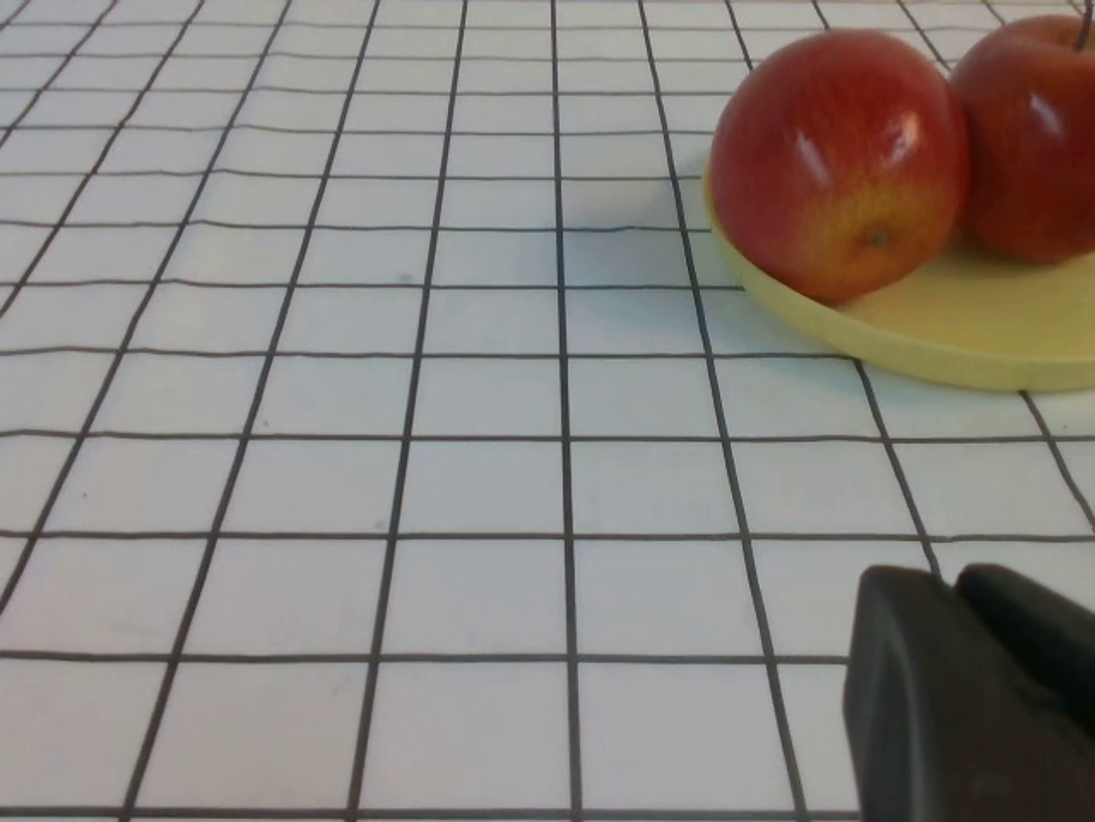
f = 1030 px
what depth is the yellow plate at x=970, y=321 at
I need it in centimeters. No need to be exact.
35 centimeters from the camera.
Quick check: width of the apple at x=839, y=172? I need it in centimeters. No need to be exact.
Approximately 8 centimeters.
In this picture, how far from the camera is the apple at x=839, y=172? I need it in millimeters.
I'd estimate 309 millimeters.
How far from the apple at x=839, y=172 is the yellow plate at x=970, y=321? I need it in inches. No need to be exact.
About 3 inches, straight-line.
